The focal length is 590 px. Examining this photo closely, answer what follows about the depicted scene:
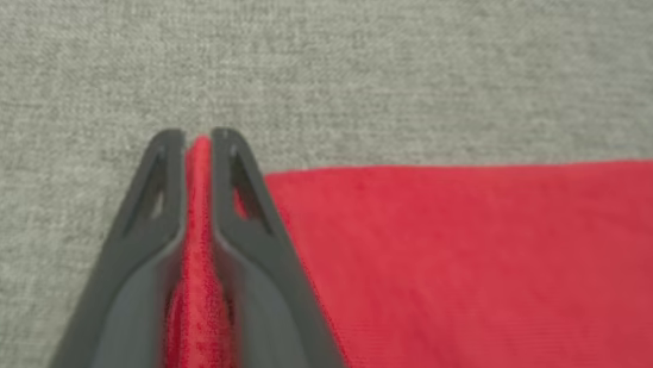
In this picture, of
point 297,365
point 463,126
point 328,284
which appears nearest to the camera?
point 297,365

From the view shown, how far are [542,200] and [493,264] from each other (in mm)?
17

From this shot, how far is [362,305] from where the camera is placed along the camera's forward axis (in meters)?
0.09

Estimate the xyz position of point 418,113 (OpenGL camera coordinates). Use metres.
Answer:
(0.016, 0.013, -0.112)

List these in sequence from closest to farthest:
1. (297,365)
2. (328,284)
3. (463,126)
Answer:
(297,365) < (328,284) < (463,126)

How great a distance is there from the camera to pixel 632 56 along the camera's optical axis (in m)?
0.13

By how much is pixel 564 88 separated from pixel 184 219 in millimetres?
80

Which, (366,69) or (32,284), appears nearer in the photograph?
(32,284)

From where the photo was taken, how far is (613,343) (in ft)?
0.32

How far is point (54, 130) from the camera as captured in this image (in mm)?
93

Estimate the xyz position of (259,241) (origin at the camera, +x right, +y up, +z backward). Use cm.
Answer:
(-0.9, -0.8, -8.1)

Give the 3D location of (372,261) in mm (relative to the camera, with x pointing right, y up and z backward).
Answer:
(7, -11, -94)

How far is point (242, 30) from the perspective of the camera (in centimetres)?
11.3

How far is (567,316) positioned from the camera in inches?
3.82

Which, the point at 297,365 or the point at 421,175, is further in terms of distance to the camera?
the point at 421,175

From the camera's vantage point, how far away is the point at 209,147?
0.311 ft

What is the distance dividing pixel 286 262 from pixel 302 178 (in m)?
0.02

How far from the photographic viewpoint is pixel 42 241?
8.3 centimetres

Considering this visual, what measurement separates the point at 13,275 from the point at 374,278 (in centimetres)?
5.4

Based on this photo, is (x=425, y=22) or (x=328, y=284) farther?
(x=425, y=22)

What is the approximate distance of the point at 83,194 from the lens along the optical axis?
89 millimetres
